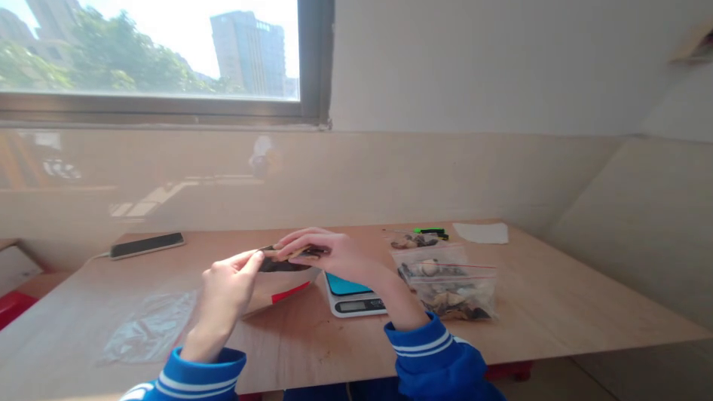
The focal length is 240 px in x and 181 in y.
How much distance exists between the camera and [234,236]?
2.141ft

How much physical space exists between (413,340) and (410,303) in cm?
4.5

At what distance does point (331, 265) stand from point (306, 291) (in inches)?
10.34

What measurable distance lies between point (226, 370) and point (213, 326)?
0.052m

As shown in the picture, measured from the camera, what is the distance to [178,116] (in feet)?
2.782

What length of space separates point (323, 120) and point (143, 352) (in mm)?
687

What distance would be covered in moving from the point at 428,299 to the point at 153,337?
1.610ft

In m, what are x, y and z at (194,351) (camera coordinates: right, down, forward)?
(-0.145, 0.179, 0.180)

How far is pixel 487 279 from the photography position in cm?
50.2

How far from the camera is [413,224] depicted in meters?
0.873

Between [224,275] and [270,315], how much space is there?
0.248 metres

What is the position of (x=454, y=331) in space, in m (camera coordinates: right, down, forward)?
(0.173, 0.311, 0.417)

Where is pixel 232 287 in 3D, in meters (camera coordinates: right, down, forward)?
(-0.129, 0.122, 0.226)

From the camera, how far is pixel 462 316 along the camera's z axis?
440mm

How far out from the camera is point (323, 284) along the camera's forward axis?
19.11 inches

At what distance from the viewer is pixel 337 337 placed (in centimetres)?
37.4

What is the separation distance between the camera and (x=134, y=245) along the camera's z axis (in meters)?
0.559

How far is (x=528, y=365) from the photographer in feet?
2.687
